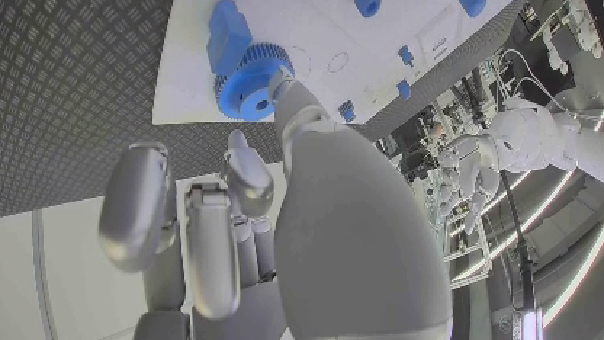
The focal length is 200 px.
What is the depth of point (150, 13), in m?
0.070
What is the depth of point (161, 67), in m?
0.095
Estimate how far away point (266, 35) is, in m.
0.113
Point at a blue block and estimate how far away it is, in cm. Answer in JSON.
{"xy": [230, 37], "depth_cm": 7.2}
